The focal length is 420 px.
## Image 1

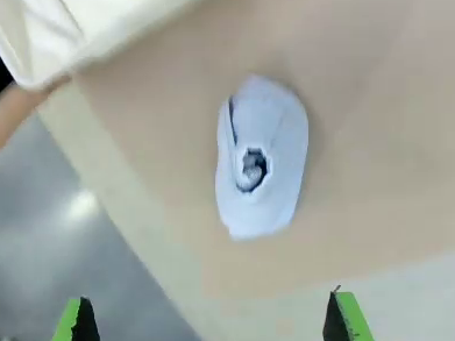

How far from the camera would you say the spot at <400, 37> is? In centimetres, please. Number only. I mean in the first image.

36.2

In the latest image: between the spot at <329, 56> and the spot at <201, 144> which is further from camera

spot at <201, 144>

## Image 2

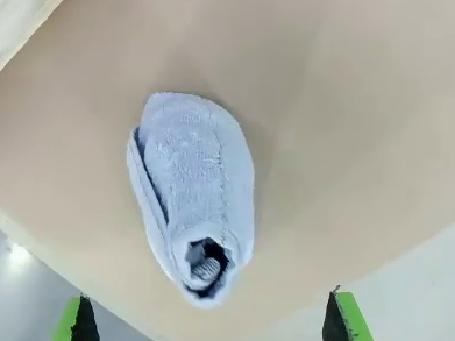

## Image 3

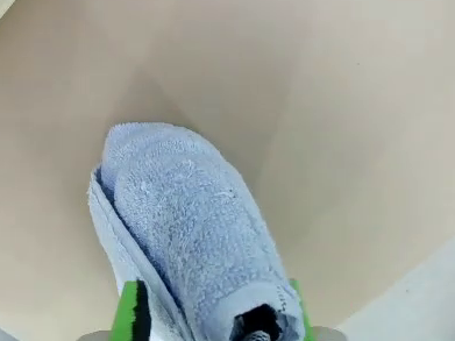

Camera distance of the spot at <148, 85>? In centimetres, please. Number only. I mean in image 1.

47.1

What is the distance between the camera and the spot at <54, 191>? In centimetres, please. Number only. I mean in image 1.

194.8

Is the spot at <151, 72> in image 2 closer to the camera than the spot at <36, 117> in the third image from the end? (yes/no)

Yes.

